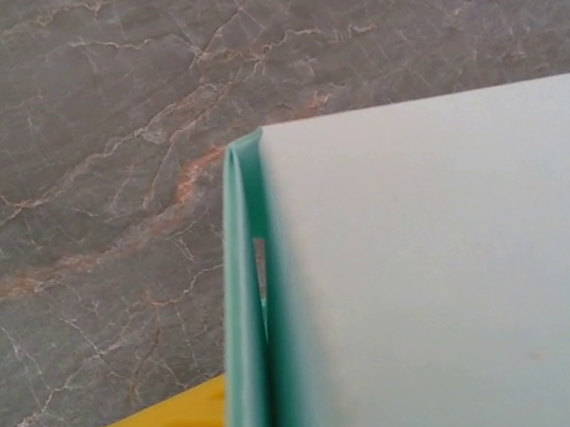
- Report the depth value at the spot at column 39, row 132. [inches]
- 8.0 inches.
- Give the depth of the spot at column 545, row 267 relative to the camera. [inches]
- 2.3 inches.
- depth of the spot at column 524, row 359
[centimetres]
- 5.1 centimetres.
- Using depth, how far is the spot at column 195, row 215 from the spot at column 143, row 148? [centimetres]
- 3.8 centimetres.
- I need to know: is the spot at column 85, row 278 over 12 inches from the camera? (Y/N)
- N.
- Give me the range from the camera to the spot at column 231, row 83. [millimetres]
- 230 millimetres.
